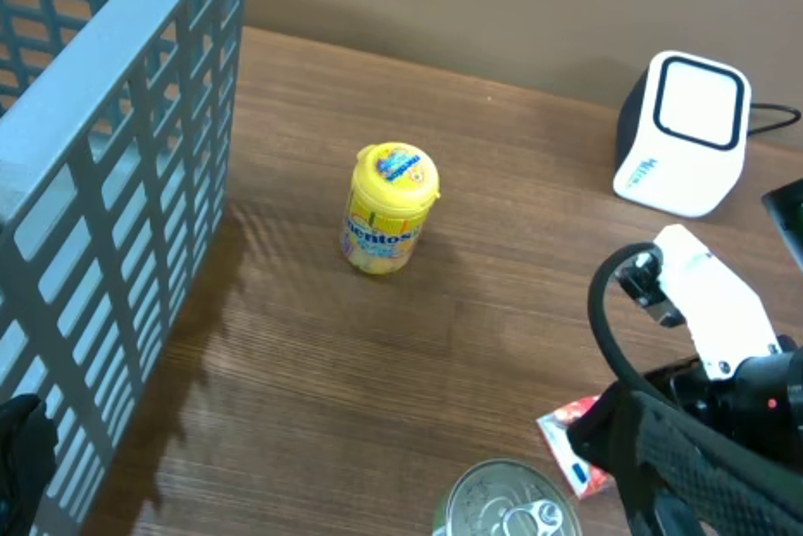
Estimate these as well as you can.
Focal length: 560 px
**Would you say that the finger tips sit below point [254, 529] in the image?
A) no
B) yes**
A) no

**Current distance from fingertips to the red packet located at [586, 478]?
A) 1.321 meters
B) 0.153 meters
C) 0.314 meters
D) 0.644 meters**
C) 0.314 meters

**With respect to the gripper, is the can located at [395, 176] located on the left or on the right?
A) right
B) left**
A) right

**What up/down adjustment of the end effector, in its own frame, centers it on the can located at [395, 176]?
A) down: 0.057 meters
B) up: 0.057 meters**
A) down: 0.057 meters

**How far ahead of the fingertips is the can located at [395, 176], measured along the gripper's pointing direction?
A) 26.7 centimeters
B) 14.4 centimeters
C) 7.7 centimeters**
A) 26.7 centimeters

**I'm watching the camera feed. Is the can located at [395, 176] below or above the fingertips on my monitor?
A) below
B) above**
B) above

